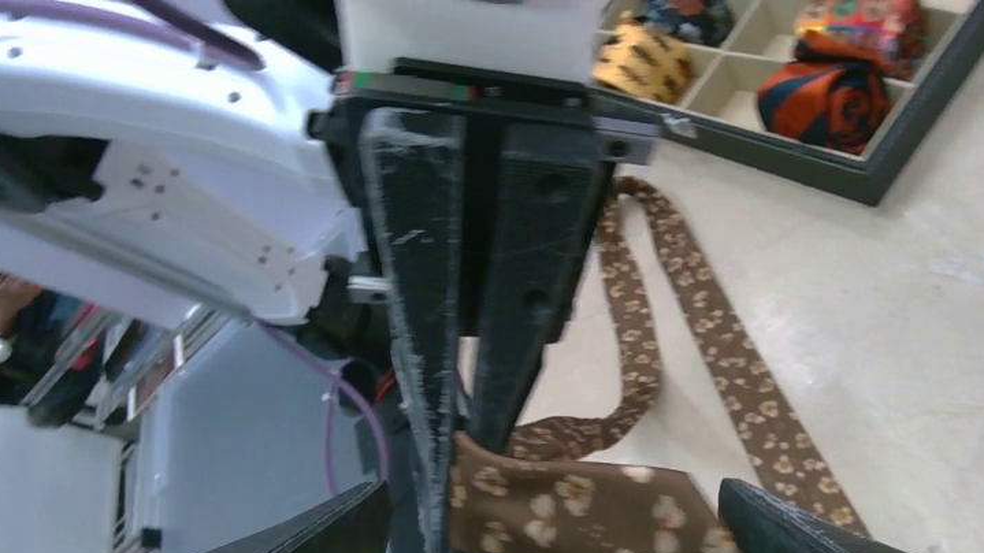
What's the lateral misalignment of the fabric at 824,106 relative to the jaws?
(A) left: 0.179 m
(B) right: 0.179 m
B

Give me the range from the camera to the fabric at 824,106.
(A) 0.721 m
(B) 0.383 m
B

